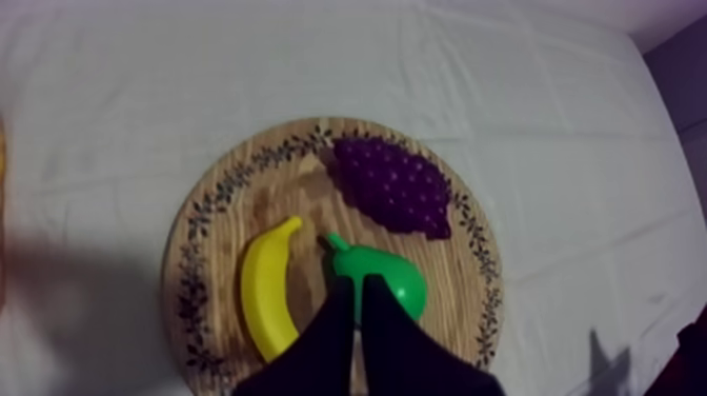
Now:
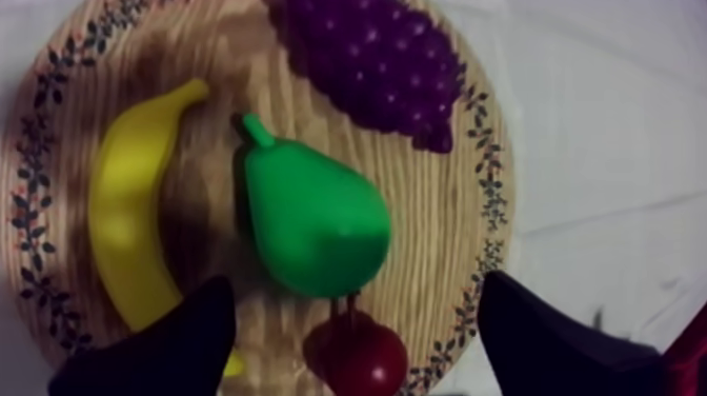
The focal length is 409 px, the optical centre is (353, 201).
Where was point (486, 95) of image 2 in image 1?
[467, 196]
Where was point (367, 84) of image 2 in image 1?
[396, 205]
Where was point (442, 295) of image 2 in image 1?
[465, 331]
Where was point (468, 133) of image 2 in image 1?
[460, 223]
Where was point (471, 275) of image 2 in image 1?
[482, 314]
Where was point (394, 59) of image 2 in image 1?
[408, 187]
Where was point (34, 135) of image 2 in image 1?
[190, 257]
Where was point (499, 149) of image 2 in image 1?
[482, 229]
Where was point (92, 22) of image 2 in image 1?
[219, 184]
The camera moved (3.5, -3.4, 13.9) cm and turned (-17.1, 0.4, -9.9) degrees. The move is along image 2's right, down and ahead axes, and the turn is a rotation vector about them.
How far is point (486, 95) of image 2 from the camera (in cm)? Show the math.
Match in image 1: (467, 196)
Lens distortion: too large to triangulate
Depth by eye: about 26.6 cm
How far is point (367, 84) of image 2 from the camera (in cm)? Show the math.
Match in image 1: (396, 205)
Lens distortion: small
With the camera's turn undone = (396, 205) rotated by (17.1, -0.4, 9.9) degrees = (404, 88)
Parallax in x = 404 - 367 = 37 px
Pixels from centre = 404 - 353 = 51 px
Depth = (focal length * move right - pixels from centre * move ahead) / parallax = (409 * 3.5 - 51 * 13.9) / 37 = (1431.5 - 708.9) / 37 = 722.6 / 37 = 19.5 cm
